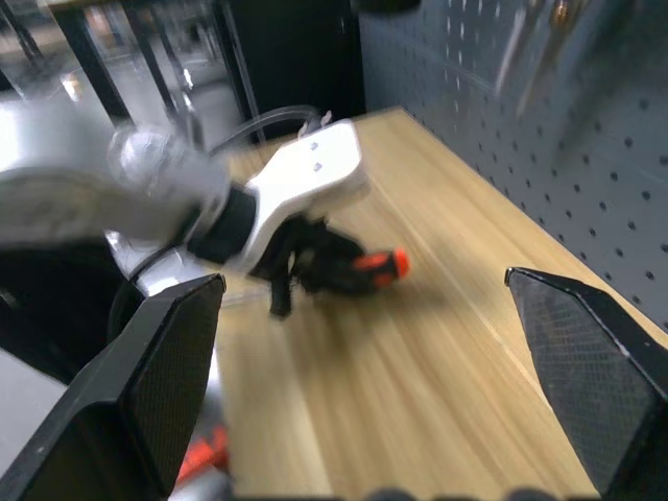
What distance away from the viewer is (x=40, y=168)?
7.16 inches

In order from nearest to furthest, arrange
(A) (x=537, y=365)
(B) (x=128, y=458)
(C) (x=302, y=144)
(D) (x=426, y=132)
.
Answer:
(B) (x=128, y=458) < (A) (x=537, y=365) < (C) (x=302, y=144) < (D) (x=426, y=132)

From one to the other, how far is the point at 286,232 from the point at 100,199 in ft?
0.367

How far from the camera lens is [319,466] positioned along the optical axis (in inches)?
10.14

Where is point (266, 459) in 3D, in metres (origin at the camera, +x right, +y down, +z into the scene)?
(-0.042, 0.136, 0.266)

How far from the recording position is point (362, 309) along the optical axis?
1.096 ft

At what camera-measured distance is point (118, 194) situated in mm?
212

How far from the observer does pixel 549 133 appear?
1.113 ft

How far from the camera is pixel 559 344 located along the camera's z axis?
0.081 meters

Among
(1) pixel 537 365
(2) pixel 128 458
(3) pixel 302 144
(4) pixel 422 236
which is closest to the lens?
(2) pixel 128 458

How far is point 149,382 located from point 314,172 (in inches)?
8.13

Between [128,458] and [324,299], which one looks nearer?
[128,458]

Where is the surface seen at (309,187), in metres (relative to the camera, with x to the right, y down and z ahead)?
(-0.013, -0.040, 0.253)

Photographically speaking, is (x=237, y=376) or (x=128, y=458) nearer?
(x=128, y=458)

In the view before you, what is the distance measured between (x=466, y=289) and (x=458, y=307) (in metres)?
0.019

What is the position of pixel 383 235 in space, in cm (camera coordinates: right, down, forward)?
(5.1, -1.6, 39.1)

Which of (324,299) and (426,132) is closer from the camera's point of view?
(324,299)

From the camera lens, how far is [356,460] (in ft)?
0.841

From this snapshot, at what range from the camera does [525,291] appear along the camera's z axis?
3.80 inches

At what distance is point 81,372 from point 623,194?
0.336 m

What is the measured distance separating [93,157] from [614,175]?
13.23 inches

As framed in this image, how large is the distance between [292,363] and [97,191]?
182 millimetres

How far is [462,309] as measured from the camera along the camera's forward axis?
319 mm
